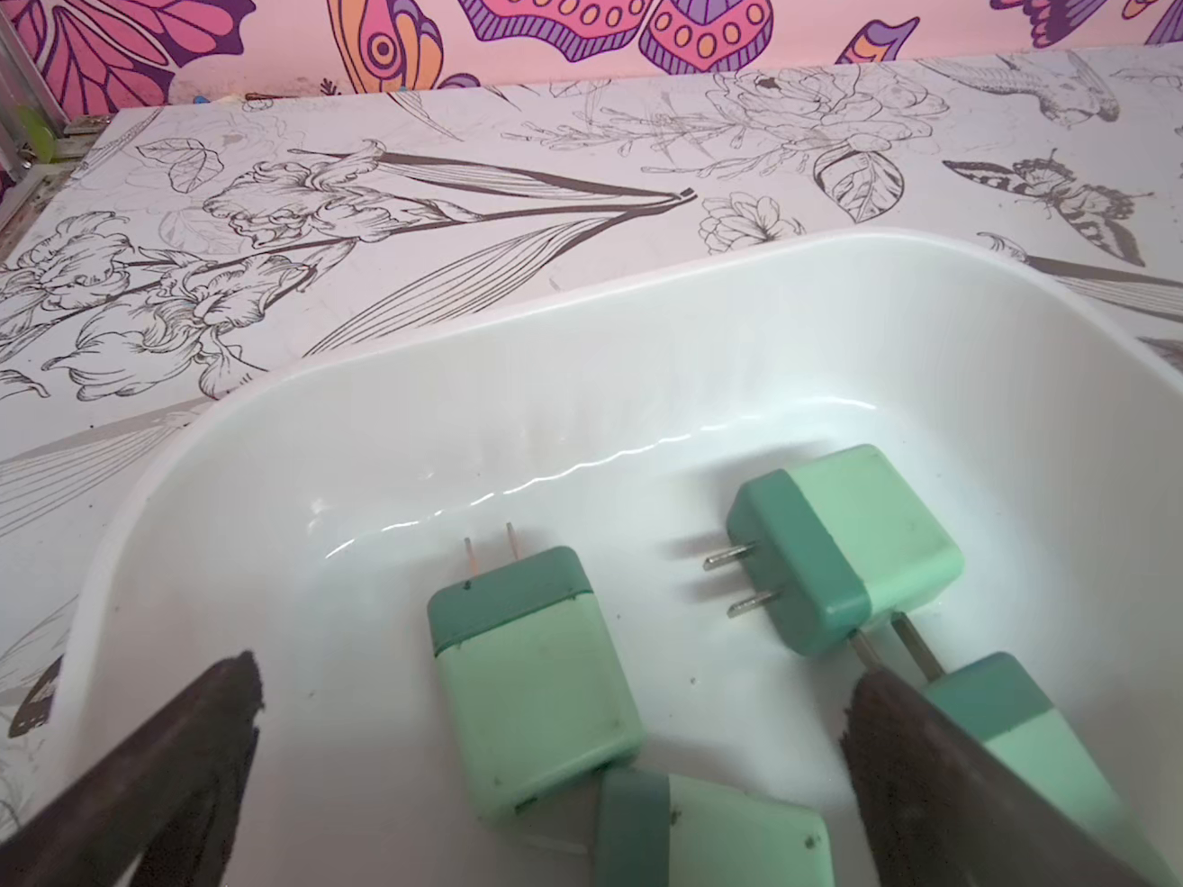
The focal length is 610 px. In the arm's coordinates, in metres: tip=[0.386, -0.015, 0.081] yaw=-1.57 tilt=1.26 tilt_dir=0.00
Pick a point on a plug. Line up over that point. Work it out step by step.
Plug: pixel (531, 674)
Spot straight below the gripper: (559, 778)
Gap right in the picture ≈ -0.006 m
Gap up in the picture ≈ 0.019 m
Picture right, in the arm's axes = (cos(yaw), sin(yaw)) = (cos(-1.57), sin(-1.57)) = (0.001, -1.000)
Picture up, in the arm's axes = (-sin(yaw), cos(yaw)) = (1.000, 0.001)
Move = gap right × picture right + gap up × picture up = -0.006 × (0.001, -1.000) + 0.019 × (1.000, 0.001) = (0.019, 0.006) m
Target = tip + move = (0.386, -0.015) + (0.019, 0.006) = (0.405, -0.009) m
Length of the move = √(0.019² + 0.006²) = 0.01992 m
Lined up before moving (within 0.02 m)? 0.01992 < 0.02, so yes
